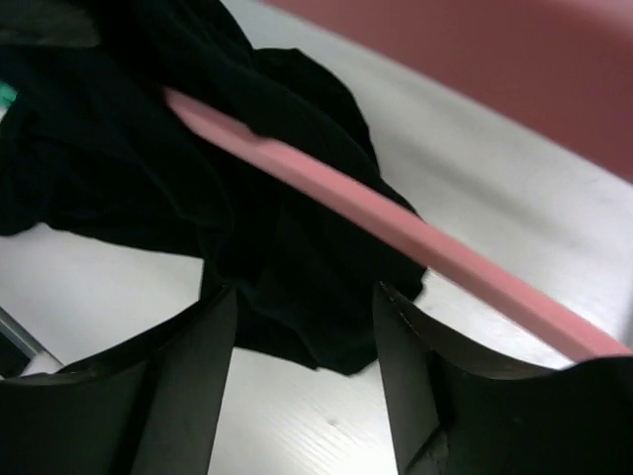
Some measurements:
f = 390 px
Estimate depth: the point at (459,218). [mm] 337mm.
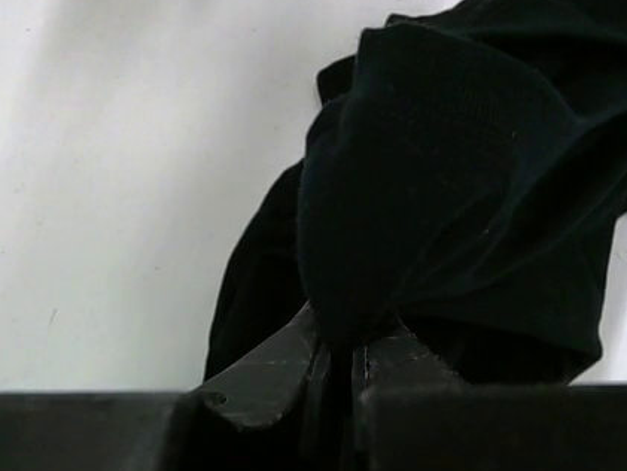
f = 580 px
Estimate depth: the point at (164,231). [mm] 396mm.
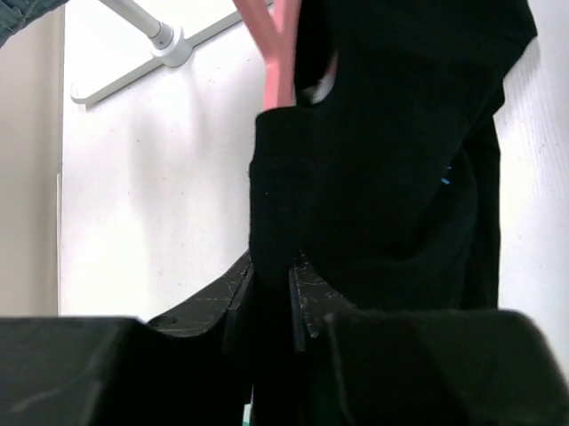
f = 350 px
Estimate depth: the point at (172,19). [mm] 455mm.
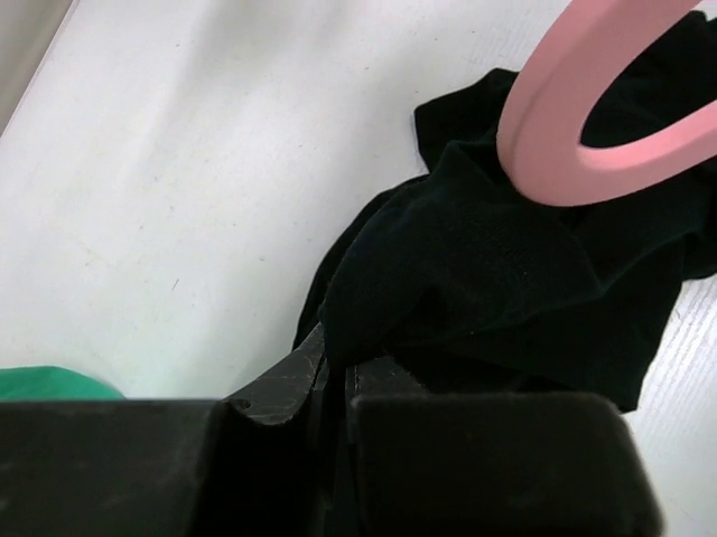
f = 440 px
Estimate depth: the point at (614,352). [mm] 256mm.
